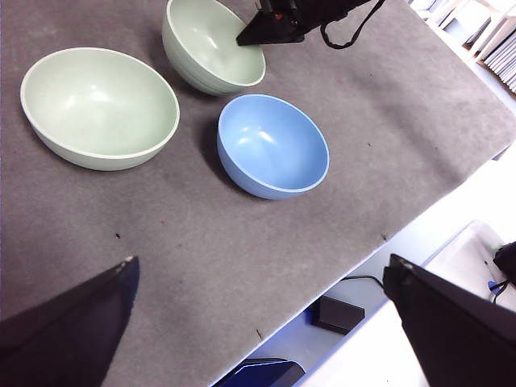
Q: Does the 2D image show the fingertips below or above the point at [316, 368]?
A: above
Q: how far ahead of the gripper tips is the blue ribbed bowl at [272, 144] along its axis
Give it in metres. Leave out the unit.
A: 0.354
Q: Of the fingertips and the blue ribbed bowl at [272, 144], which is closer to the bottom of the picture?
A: the fingertips
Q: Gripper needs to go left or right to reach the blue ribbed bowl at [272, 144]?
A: right
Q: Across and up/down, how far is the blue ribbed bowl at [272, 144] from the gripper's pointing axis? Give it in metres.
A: 0.011 to the right; 0.035 down
